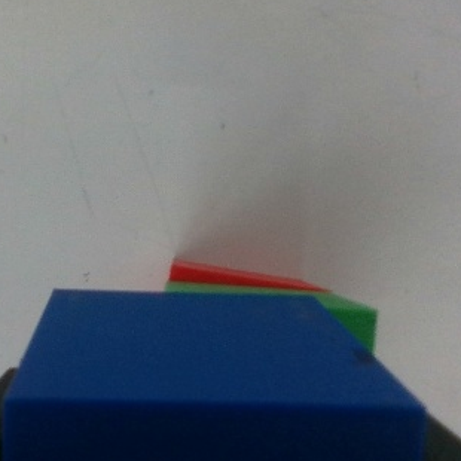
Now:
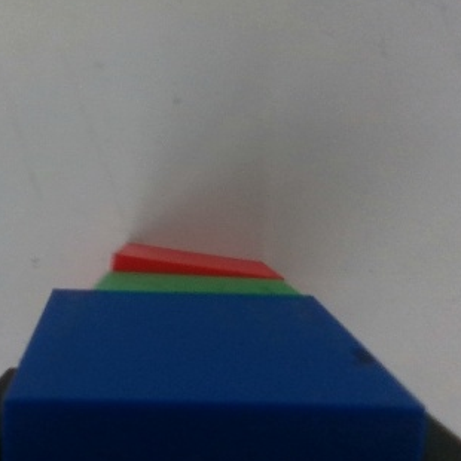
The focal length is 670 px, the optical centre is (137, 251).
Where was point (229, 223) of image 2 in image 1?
[271, 244]
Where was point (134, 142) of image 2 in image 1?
[182, 165]
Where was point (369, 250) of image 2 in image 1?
[403, 272]
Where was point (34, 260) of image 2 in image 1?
[86, 275]
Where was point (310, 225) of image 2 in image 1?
[347, 247]
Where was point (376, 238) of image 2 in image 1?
[410, 260]
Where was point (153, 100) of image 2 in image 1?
[201, 127]
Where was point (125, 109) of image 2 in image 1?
[174, 134]
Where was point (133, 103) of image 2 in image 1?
[182, 129]
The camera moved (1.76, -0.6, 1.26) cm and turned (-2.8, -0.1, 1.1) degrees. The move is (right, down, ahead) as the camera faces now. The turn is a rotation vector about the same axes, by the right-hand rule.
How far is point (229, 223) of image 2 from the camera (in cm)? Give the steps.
Same point in image 1: (271, 244)
Lens distortion: small
With the camera's turn undone = (271, 244) rotated by (2.8, 0.1, -1.1) degrees = (272, 209)
Shift in x = 272 - 229 = 43 px
Pixels from centre = 272 - 137 = 135 px
Depth = (focal length × move right - pixels from centre × move ahead) / shift = (670 × 1.76 - 135 × 1.26) / 43 = (1179.2 - 170.1) / 43 = 1009.1 / 43 = 23.5 cm
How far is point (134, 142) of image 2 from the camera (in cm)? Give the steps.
Same point in image 1: (182, 165)
Lens distortion: small
With the camera's turn undone = (182, 165) rotated by (2.8, 0.1, -1.1) degrees = (182, 131)
Shift in x = 182 - 134 = 48 px
Pixels from centre = 182 - 137 = 45 px
Depth = (focal length × move right - pixels from centre × move ahead) / shift = (670 × 1.76 - 45 × 1.26) / 48 = (1179.2 - 56.7) / 48 = 1122.5 / 48 = 23.4 cm
